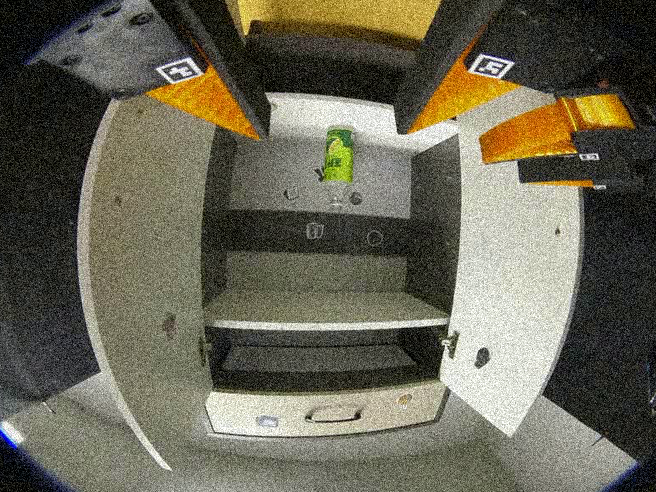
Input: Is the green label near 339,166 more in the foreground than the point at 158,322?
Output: No
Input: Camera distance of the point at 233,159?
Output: About 64.4 centimetres
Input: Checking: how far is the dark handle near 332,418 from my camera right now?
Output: About 44.8 centimetres
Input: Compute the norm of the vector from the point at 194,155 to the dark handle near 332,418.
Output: About 60.1 centimetres
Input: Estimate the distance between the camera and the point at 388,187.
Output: About 70.5 centimetres
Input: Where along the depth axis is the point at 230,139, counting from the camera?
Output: About 58.8 centimetres
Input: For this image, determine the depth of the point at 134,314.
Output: About 20.6 centimetres
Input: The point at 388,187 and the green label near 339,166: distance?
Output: About 21.9 centimetres
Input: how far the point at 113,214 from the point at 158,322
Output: About 15.4 centimetres
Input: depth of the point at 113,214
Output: About 17.6 centimetres
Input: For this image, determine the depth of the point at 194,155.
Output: About 34.4 centimetres
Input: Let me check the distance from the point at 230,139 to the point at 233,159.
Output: About 7.0 centimetres
